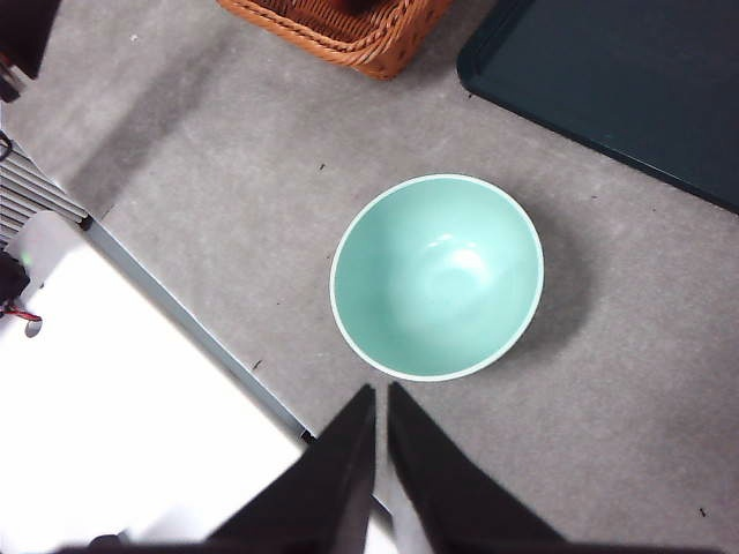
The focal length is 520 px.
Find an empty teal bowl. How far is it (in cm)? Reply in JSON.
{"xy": [437, 277], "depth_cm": 34.2}
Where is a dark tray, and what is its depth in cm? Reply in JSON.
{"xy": [624, 81], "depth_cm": 33.8}
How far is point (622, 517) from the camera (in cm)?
26.5
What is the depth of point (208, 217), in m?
0.43
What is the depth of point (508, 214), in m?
0.30
